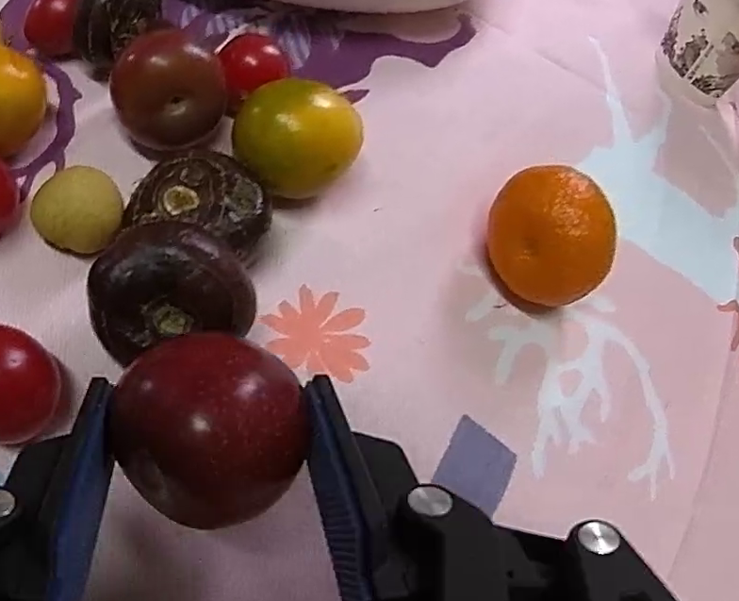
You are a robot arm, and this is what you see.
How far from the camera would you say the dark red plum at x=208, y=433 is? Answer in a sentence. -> In this image, the depth of the dark red plum at x=208, y=433 is roughly 93 millimetres.
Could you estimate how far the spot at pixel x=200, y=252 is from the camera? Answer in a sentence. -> The z-distance from the camera to the spot at pixel x=200, y=252 is 136 millimetres.
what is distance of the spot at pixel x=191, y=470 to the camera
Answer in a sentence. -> The camera sees the spot at pixel x=191, y=470 at a depth of 93 millimetres.
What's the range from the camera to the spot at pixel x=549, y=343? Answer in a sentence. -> Seen from the camera, the spot at pixel x=549, y=343 lies at a depth of 196 millimetres.
